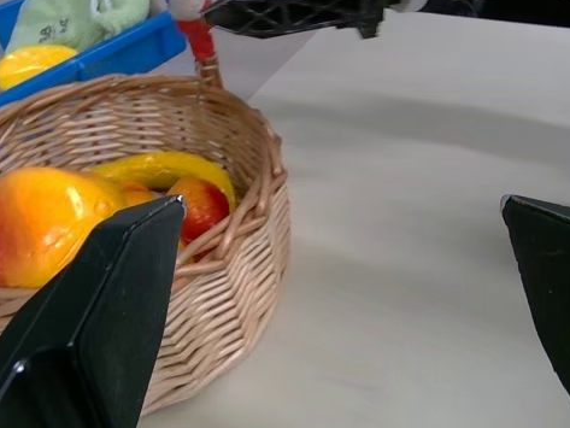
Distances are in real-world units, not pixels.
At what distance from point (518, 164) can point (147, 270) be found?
1.231ft

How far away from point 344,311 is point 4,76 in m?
0.434

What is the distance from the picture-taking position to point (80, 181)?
241 millimetres

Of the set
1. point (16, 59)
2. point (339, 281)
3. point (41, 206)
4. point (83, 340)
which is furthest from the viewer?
point (16, 59)

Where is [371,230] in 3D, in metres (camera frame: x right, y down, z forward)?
(0.063, 0.012, 0.345)

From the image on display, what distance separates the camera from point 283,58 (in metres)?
0.582

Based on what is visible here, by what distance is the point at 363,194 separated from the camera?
1.230 feet

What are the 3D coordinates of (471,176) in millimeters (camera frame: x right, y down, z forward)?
(151, -30, 378)

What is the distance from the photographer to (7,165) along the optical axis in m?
0.321

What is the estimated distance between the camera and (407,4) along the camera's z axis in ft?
0.754

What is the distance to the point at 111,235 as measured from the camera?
77mm

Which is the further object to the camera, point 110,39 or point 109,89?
point 110,39

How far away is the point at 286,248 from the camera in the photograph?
314mm

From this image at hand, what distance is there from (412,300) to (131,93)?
0.238 metres

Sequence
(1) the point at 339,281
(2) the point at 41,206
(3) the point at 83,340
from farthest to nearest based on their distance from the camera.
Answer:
(1) the point at 339,281 > (2) the point at 41,206 > (3) the point at 83,340

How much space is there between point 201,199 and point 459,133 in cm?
24.9

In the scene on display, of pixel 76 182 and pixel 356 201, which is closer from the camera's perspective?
pixel 76 182

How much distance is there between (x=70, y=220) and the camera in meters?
0.226

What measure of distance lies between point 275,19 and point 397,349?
0.190 metres

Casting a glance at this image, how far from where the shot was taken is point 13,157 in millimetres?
322

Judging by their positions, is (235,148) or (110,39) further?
(110,39)

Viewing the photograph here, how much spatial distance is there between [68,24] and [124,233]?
587mm

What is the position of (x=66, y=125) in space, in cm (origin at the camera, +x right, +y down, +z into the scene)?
(-15.4, -6.2, 33.8)
